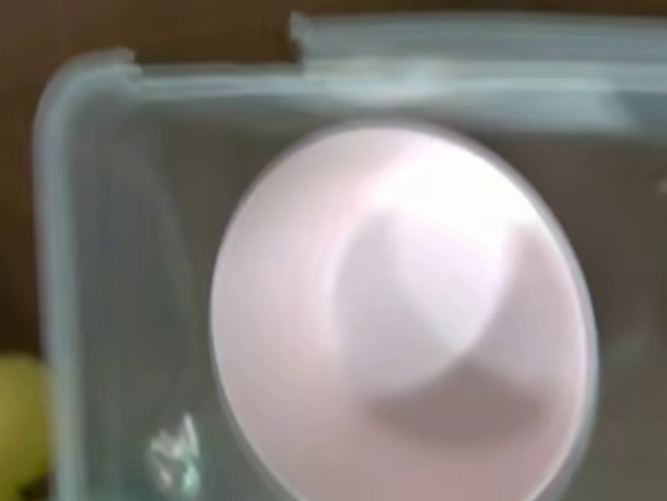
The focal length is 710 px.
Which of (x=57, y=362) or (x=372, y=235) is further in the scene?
(x=57, y=362)

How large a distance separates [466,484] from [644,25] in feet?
0.491

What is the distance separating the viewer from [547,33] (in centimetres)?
21.6

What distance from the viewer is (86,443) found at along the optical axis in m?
0.347

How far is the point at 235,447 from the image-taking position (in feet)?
0.987

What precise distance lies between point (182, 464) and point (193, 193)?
119 millimetres

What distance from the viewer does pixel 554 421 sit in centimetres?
21.3

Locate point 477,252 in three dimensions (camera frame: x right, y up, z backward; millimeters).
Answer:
(48, -1, -230)

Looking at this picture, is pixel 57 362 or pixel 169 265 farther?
pixel 57 362

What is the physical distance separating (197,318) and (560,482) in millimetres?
162

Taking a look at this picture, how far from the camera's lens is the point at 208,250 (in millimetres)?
299

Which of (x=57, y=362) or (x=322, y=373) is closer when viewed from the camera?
(x=322, y=373)

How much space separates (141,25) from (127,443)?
183 mm

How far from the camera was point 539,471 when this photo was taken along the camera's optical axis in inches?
8.15

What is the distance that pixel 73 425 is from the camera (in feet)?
1.141

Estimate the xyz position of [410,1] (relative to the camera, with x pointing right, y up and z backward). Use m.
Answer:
(0.026, 0.083, -0.241)

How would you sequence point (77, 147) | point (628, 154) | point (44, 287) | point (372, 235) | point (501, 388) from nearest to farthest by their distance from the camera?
point (628, 154)
point (501, 388)
point (372, 235)
point (77, 147)
point (44, 287)

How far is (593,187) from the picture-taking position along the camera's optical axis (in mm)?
211

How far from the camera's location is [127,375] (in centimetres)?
33.2

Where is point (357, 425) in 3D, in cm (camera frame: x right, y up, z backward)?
(0.9, -6.1, -24.6)

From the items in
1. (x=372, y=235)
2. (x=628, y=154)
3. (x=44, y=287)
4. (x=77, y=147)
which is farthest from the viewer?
(x=44, y=287)

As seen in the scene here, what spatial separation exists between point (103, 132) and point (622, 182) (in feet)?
0.728

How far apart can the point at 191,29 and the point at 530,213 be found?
0.158m
